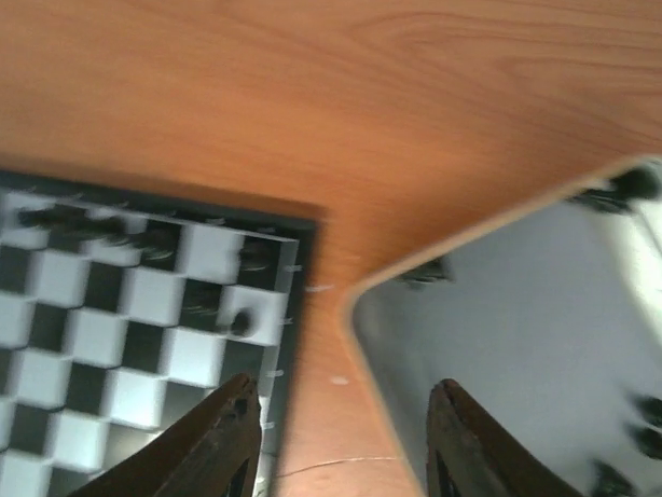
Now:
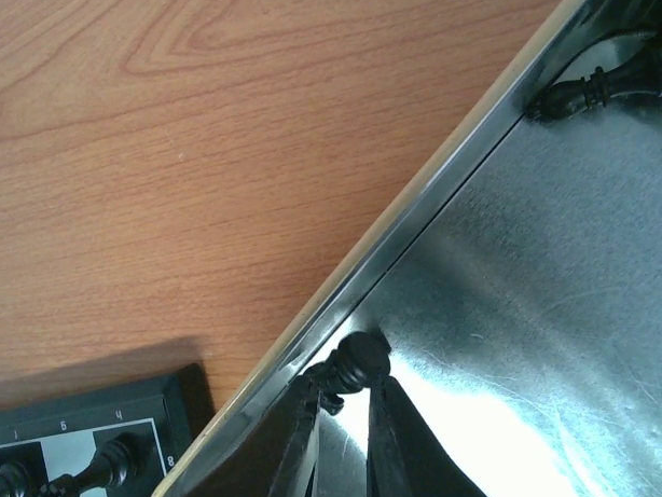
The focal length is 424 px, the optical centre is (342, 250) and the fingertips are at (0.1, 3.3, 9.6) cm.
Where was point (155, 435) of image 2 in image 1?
[293, 250]
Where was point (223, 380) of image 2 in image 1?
[335, 239]
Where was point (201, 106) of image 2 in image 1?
[394, 83]
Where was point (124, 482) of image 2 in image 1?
[262, 270]
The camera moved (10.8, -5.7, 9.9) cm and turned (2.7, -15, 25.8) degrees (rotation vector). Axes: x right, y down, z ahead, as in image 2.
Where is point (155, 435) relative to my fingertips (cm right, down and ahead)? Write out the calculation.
Same point in image 1: (293, 250)
Lens distortion: small
Without the rotation = (293, 250) rotated by (-2.7, 15, -25.8) degrees = (410, 266)
Disparity in x = 410 - 155 = 255 px
Pixels from centre = 410 - 342 = 68 px
Depth = (focal length × move right - pixels from centre × move ahead) / disparity = (424 × 10.8 - 68 × 9.9) / 255 = (4579.2 - 673.2) / 255 = 3906 / 255 = 15.3 cm
Right of the camera = (x - centre x) × depth / focal length = (155 - 342) × 15.3 / 424 = -6.7 cm
Down from the camera = (y - centre y) × depth / focal length = (435 - 250) × 15.3 / 424 = 6.7 cm
Offset = (right, down, depth) - fingertips = (-6.7, 6.7, 15.3) - (0.1, 3.3, 9.6) = (-6.8, 3.4, 5.7) cm
Between the fingers? no
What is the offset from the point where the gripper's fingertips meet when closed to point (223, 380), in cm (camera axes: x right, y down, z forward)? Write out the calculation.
Same point in image 1: (335, 239)
Lens distortion: small
Without the rotation = (335, 239) rotated by (-2.7, 15, -25.8) degrees = (445, 237)
Disparity in x = 445 - 223 = 222 px
Pixels from centre = 445 - 342 = 103 px
Depth = (focal length × move right - pixels from centre × move ahead) / disparity = (424 × 10.8 - 103 × 9.9) / 222 = (4579.2 - 1019.7) / 222 = 3559.5 / 222 = 16.0 cm
Right of the camera = (x - centre x) × depth / focal length = (223 - 342) × 16.0 / 424 = -4.5 cm
Down from the camera = (y - centre y) × depth / focal length = (380 - 250) × 16.0 / 424 = 4.9 cm
Offset = (right, down, depth) - fingertips = (-4.5, 4.9, 16.0) - (0.1, 3.3, 9.6) = (-4.6, 1.6, 6.4) cm
Between the fingers? no
